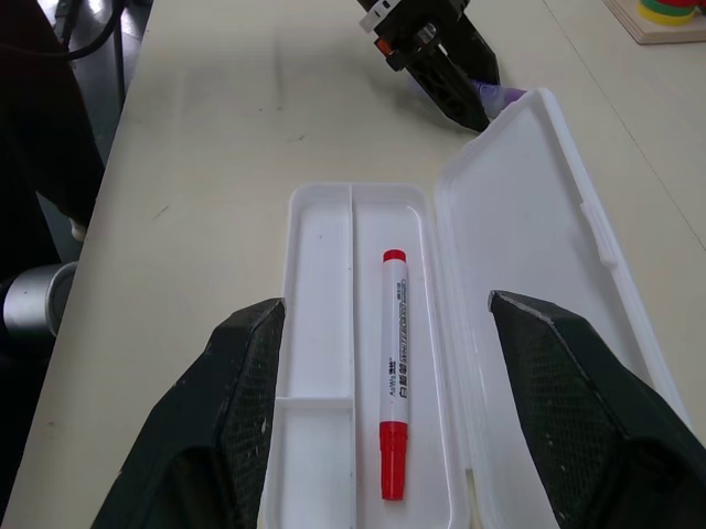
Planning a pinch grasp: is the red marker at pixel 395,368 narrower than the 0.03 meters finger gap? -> Yes
